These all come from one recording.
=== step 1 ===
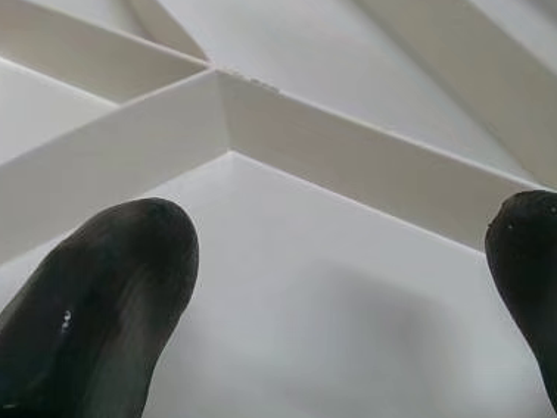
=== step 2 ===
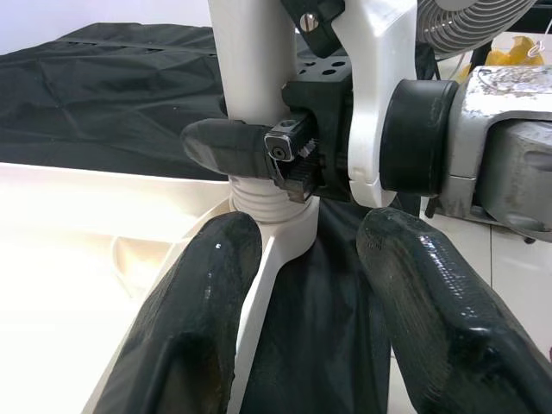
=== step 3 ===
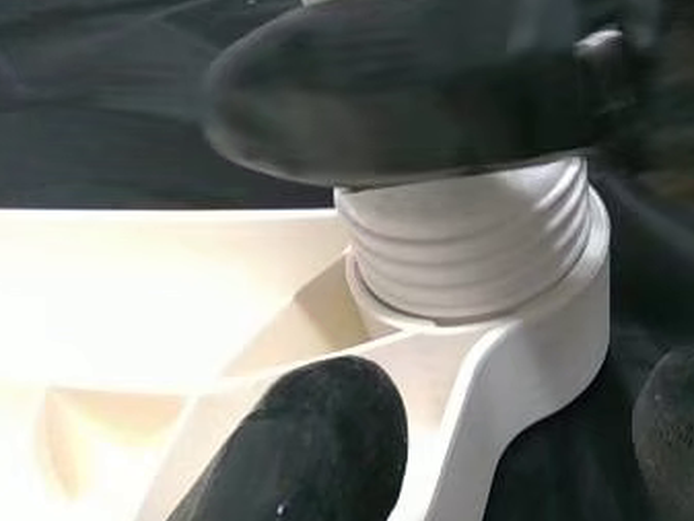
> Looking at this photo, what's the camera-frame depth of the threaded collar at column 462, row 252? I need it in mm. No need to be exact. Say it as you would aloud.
One hundred fifty-five millimetres.
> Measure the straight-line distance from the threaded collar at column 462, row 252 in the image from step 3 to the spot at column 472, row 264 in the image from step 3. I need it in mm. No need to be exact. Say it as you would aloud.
Three millimetres.
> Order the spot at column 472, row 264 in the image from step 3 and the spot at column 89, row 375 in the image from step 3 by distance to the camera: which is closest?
The spot at column 472, row 264 in the image from step 3.
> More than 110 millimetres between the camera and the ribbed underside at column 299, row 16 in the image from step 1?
Yes.
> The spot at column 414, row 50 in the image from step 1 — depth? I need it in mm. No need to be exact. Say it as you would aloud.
One hundred seventy-three millimetres.
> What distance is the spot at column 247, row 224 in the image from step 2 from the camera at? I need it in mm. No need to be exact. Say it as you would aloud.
Ninety-eight millimetres.
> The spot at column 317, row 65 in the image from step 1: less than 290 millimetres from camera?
Yes.
